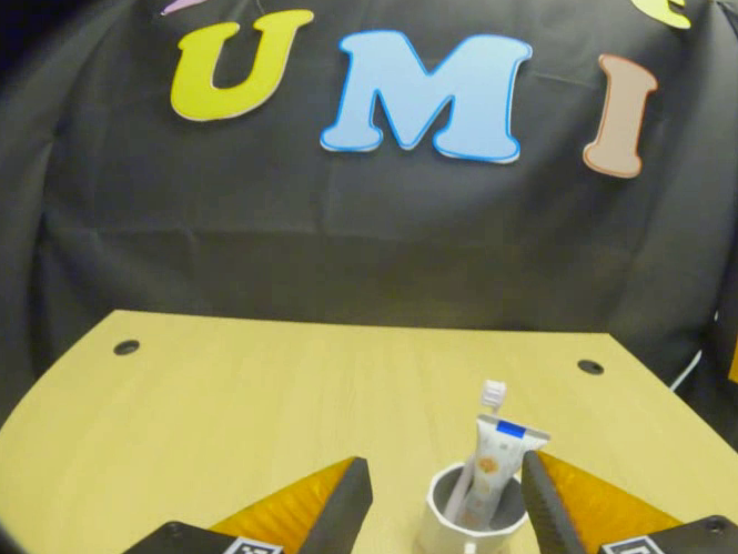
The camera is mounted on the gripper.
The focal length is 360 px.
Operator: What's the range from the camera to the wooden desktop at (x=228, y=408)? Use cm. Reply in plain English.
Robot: Around 45.1 cm.
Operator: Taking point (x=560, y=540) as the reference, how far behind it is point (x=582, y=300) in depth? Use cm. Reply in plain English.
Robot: 62.1 cm behind.
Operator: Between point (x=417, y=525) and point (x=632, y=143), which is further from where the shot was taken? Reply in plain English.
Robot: Point (x=632, y=143) sits farther back.
